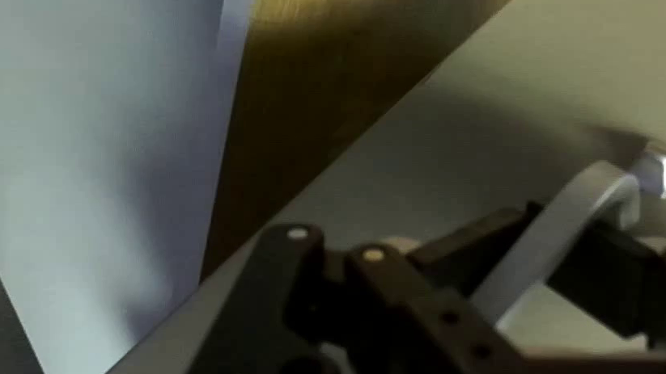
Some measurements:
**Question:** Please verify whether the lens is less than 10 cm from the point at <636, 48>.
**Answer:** no

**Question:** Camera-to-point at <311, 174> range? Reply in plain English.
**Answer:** Estimated at 39.5 cm.

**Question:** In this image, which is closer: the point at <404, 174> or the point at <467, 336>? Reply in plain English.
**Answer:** The closer one is the point at <467, 336>.

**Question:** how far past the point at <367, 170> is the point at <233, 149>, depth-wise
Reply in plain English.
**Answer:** 13.8 cm behind.

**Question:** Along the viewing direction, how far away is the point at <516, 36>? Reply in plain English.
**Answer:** The point at <516, 36> sits about 23.4 cm away.

